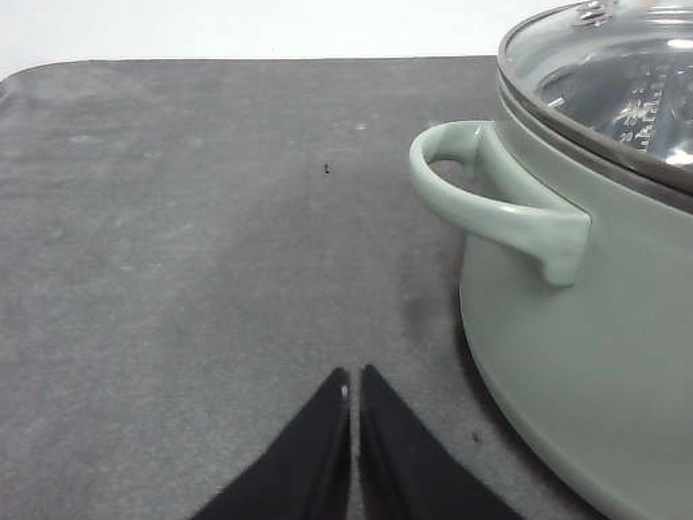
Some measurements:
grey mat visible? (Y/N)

Y

